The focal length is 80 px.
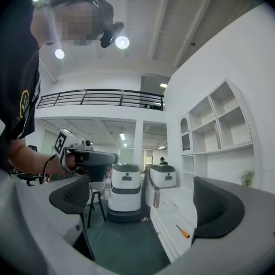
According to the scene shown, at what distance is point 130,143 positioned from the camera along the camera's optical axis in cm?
577.2

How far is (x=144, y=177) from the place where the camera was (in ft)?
6.051

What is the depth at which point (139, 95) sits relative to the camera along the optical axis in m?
2.944

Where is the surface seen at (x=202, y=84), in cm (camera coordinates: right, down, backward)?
(112.1, -91.0, -102.4)

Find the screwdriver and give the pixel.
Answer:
[184, 231]

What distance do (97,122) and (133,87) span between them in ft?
6.844

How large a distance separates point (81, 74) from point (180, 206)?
5.479m

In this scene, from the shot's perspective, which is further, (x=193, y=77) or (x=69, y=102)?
(x=69, y=102)

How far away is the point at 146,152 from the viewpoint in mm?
6544

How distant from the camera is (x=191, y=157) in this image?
1.200m

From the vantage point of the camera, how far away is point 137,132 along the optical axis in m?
2.355

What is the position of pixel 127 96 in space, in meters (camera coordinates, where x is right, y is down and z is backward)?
(-0.375, -1.519, -2.841)

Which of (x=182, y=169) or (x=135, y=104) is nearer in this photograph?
(x=182, y=169)

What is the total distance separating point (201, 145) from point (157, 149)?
5.628 meters

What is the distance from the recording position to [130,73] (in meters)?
3.275

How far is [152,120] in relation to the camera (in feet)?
8.139

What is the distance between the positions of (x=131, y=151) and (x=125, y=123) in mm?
3471

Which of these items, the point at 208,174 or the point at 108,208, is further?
the point at 108,208
